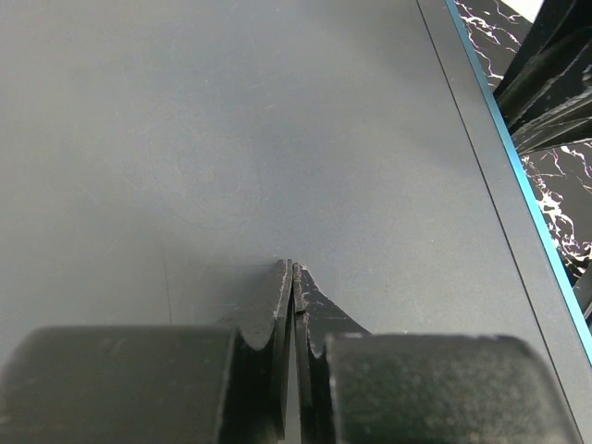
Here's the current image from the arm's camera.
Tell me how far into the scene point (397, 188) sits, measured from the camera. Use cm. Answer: The depth is 16.8 cm.
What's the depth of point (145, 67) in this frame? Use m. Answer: Around 0.184 m.
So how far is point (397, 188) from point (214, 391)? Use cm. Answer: Somewhere around 15.0 cm.
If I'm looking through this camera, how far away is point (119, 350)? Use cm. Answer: 3.3 cm or so.
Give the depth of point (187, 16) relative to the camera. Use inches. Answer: I'd estimate 7.6 in.
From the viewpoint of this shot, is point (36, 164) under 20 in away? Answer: Yes
